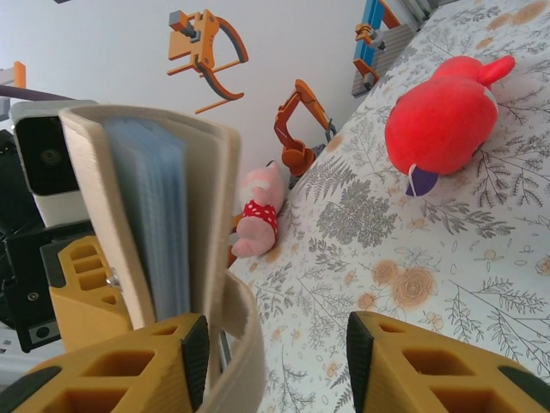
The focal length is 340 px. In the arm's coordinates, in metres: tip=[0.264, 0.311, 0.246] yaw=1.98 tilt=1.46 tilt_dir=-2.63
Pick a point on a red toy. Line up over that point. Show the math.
Red toy: at (442, 120)
Where the gripper would land: (278, 329)
Offset right in the image ≈ 0.085 m
Offset up in the image ≈ 0.250 m
Image right, in the arm's axes = (cos(yaw), sin(yaw)) = (cos(1.98), sin(1.98)) = (-0.398, 0.917)
Image up, in the arm's axes = (-sin(yaw), cos(yaw)) = (-0.917, -0.398)
Move = offset right * image right + offset up * image up = 0.085 * (-0.398, 0.917) + 0.250 * (-0.917, -0.398) = (-0.263, -0.022) m
Goal = tip + move = (0.264, 0.311) + (-0.263, -0.022) = (0.001, 0.289) m
Distance to move = sqrt((-0.263)^2 + (-0.022)^2) = 0.264 m
Lined up before moving (within 0.02 m)? 0.264 >= 0.02, so no
